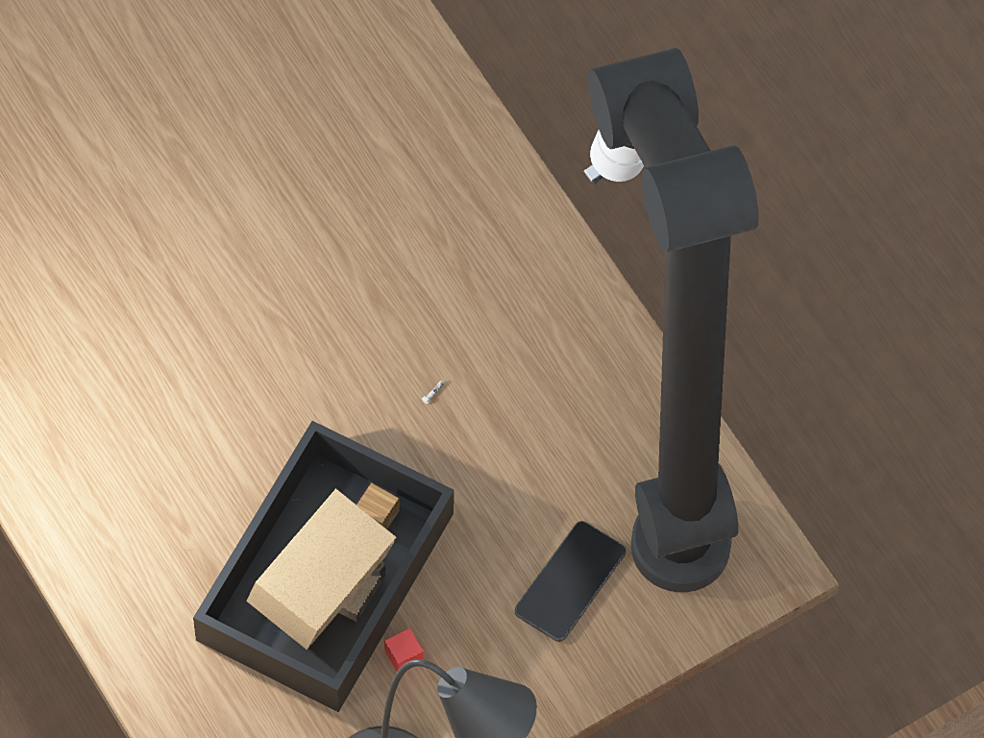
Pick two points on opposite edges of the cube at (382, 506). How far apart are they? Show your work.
True size ≈ 4.7 cm
Endpoints: (364, 494), (395, 515)
Apparent size = √((395 - 364)² + (515 - 494)²) = 37 px
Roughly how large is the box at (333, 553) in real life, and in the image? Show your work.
True size ≈ 17.2 cm
Endpoints: (275, 623), (366, 514)
Apparent size = √((366 - 275)² + (623 - 514)²) = 142 px
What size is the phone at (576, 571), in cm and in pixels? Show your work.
True size ≈ 15.1 cm
Endpoints: (536, 628), (604, 533)
Apparent size = √((604 - 536)² + (628 - 533)²) = 117 px
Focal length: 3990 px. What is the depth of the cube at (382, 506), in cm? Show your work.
Depth = focal length · true size / apparent size = 3990 · 4.7 / 37 = 506.8 cm
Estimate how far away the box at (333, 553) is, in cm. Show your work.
Depth = focal length · true size / apparent size = 3990 · 17.2 / 142 = 483.3 cm
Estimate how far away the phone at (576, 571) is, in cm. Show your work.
Depth = focal length · true size / apparent size = 3990 · 15.1 / 117 = 514.9 cm
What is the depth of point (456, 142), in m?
5.219
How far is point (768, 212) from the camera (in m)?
6.099
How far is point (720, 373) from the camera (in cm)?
458.4
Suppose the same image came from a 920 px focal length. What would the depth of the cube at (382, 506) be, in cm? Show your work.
Depth = focal length · true size / apparent size = 920 · 4.7 / 37 = 116.9 cm
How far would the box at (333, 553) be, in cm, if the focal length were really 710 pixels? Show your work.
Depth = focal length · true size / apparent size = 710 · 17.2 / 142 = 86.0 cm
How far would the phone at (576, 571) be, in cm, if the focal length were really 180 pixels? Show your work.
Depth = focal length · true size / apparent size = 180 · 15.1 / 117 = 23.2 cm
